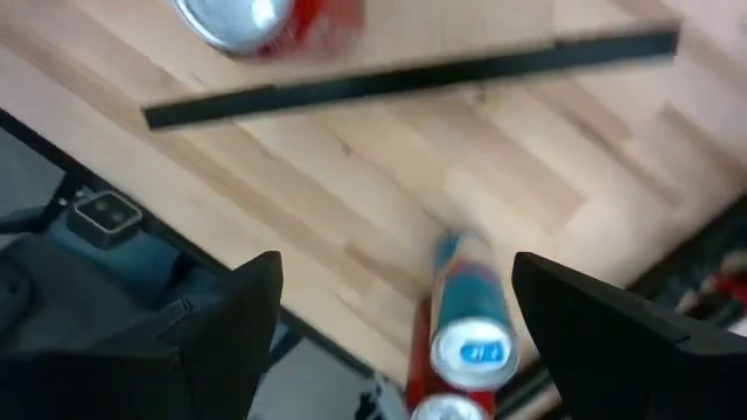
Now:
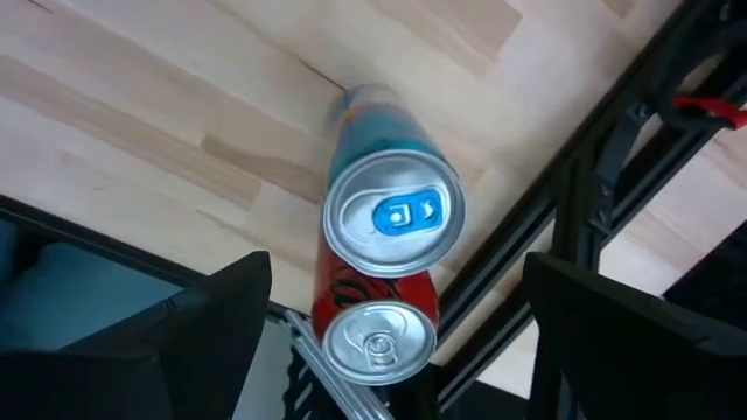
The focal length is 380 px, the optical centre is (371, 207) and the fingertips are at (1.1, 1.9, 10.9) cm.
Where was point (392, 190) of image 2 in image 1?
[475, 338]
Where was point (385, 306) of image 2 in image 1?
[458, 400]
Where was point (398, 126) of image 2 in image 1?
[484, 294]
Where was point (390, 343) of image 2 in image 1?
out of view
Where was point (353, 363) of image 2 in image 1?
out of view
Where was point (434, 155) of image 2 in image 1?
[504, 323]
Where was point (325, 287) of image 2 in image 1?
[418, 375]
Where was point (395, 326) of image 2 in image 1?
[463, 414]
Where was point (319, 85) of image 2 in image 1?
[431, 224]
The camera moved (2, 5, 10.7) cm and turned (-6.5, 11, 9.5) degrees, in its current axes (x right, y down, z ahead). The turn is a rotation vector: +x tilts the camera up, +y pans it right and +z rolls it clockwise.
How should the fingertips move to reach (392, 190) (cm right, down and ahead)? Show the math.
Same point in image 1: (475, 338)
Lens distortion: small
With the camera's turn undone = (475, 338) rotated by (6.5, -11, -9.5) degrees = (413, 276)
Disparity in y = 276 - 190 = 86 px
Pixels from centre = 276 - 207 = 69 px
Depth = (focal length * move down - pixels from centre * move ahead) / disparity = (380 * 5 - 69 * 10.7) / 86 = (1900 - 738.3) / 86 = 1161.7 / 86 = 13.5 cm
Right of the camera = (x - centre x) * depth / focal length = (392 - 371) * 13.5 / 380 = 0.7 cm
Down from the camera = (y - centre y) * depth / focal length = (190 - 207) * 13.5 / 380 = -0.6 cm
Offset = (right, down, depth) - fingertips = (0.7, -0.6, 13.5) - (1.1, 1.9, 10.9) = (-0.4, -2.5, 2.6) cm
If I closed now, would that point be between the fingertips? no
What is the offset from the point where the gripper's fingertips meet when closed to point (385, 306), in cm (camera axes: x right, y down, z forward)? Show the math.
Same point in image 1: (458, 400)
Lens distortion: small, but the shift is too small to rely on once the turn is undone
Depth ~ 17.1 cm
Right of the camera = (x - centre x) * depth / focal length = (385 - 371) * 17.1 / 380 = 0.6 cm
Down from the camera = (y - centre y) * depth / focal length = (306 - 207) * 17.1 / 380 = 4.5 cm
Offset = (right, down, depth) - fingertips = (0.6, 4.5, 17.1) - (1.1, 1.9, 10.9) = (-0.5, 2.6, 6.2) cm
If I closed now, would that point be between the fingertips? no
